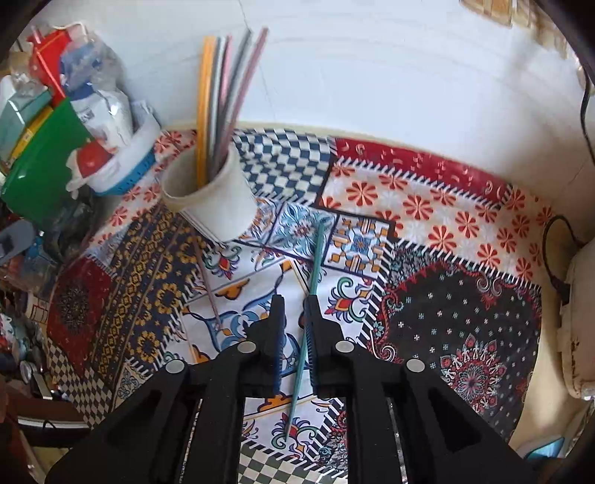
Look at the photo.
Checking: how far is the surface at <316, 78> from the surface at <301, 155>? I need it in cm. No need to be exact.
12 cm
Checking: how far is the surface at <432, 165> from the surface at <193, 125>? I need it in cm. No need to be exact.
39 cm
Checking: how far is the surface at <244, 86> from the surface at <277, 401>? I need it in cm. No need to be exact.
30 cm
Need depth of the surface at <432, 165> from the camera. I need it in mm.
233 mm
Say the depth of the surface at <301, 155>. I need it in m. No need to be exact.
0.31 m
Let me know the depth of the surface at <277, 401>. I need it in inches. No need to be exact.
7 in
